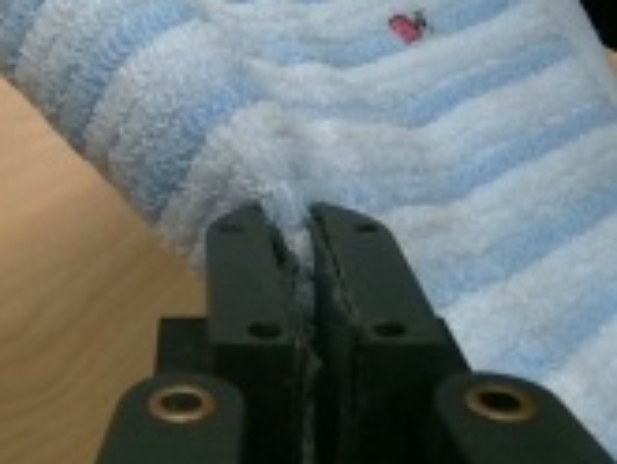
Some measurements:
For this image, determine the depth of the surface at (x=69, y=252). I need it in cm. ~30.9 cm
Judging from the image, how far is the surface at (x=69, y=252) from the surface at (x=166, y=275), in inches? ~1.6 in
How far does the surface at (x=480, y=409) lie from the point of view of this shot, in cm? ~7.3 cm
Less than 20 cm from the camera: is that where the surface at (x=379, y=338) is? yes
